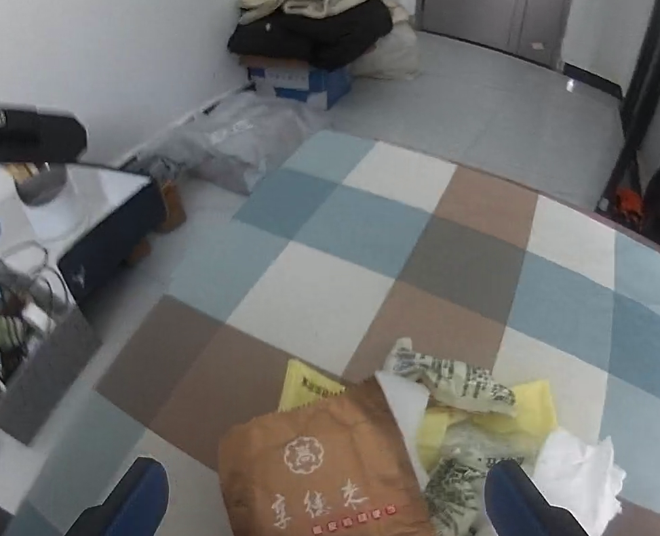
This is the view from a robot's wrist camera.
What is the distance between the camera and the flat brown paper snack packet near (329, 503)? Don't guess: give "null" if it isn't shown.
4.4 inches.
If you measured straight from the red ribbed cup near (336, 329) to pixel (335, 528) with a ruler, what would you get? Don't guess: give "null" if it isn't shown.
null
